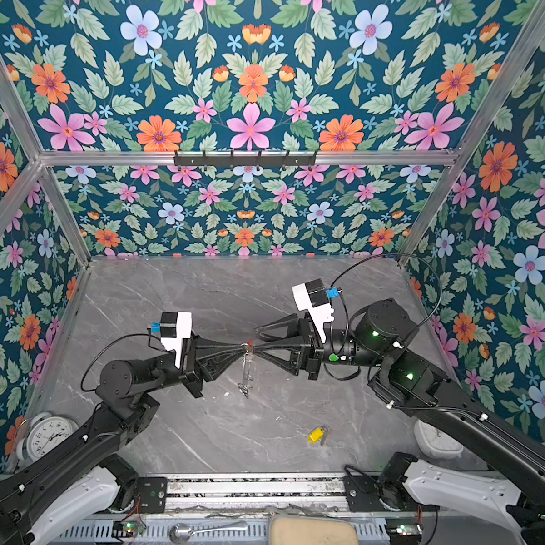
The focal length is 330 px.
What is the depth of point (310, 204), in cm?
110.3
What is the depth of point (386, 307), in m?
0.47
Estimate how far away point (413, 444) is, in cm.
82.7
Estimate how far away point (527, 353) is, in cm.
76.6
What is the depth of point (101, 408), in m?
0.56
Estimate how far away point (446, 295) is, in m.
1.04
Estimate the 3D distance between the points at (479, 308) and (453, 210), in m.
0.31
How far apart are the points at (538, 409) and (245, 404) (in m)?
0.66
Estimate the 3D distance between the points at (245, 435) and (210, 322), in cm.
35.6
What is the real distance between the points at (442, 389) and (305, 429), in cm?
44.9
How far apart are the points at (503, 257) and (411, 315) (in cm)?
31.5
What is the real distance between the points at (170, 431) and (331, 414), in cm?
42.2
